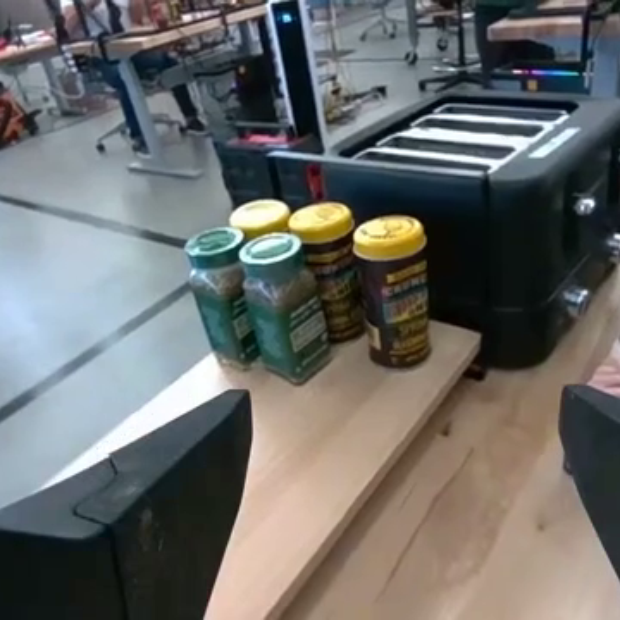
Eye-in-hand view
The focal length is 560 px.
Someone who gets it right says the yellow-lidded jar at x=262, y=216 is on which side of the gripper in the camera view, right or left? left
Would shifting the gripper to the right, as the camera sees it, shrink its sideways misalignment with the yellow-lidded jar at x=262, y=216? no
